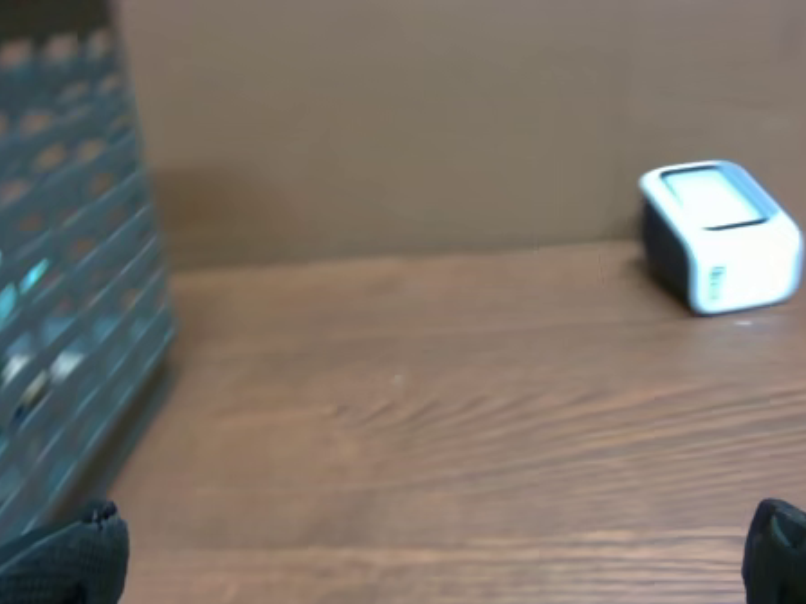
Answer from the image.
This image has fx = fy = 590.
How far forward of the tool tip is the point at pixel (720, 235), along the tool axis?
=> ~0.359 m
How far forward, along the gripper's axis, is the basket at pixel (9, 309) from the tips of the jaws?
=> ~0.162 m
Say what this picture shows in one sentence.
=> A blurry view of a brown wood-grain surface with a grey-blue perforated basket on the left and a small white and dark device at the back right.
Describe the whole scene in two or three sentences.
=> A wood-grain surface runs back to a plain tan-brown wall or panel. On the left is part of a grey-blue basket with rows of holes, through which some light and teal items show, and near the wall on the right sits a small rounded white device with a dark side. Dark textured gripper tips poke in at the two bottom corners, and the image is out of focus.
Left of the end effector or right of it, where's the basket at pixel (9, 309)?
=> left
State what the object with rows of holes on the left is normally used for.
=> Holding or storing things
